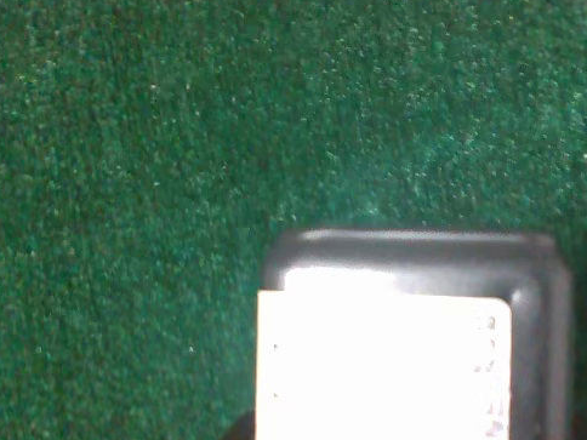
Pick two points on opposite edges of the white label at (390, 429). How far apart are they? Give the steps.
Real size ≈ 3.1 cm
Edges: (257, 427), (508, 432)
Size in pixels = √((508 − 257)² + (432 − 427)²) = 251 px
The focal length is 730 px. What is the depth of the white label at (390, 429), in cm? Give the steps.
Depth = focal length × real size / size in pixels = 730 × 3.1 / 251 = 9.0 cm
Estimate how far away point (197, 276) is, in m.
0.220
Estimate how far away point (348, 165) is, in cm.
22.2
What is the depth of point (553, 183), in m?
0.226
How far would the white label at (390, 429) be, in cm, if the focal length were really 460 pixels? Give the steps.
Depth = focal length × real size / size in pixels = 460 × 3.1 / 251 = 5.7 cm
